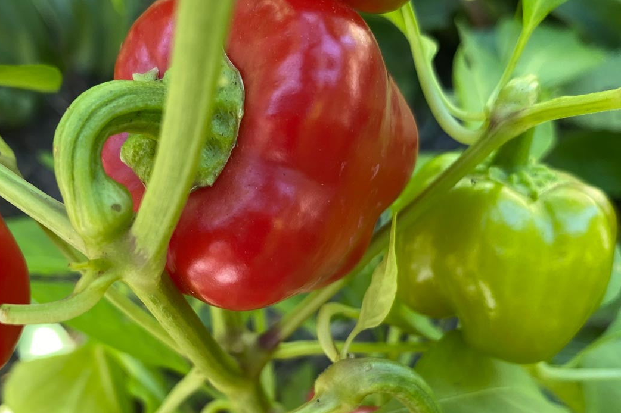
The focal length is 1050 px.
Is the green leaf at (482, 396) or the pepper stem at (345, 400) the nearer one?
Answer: The pepper stem
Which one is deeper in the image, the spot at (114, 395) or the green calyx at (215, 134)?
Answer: The spot at (114, 395)
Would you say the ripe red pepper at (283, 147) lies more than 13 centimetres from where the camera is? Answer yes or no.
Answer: Yes
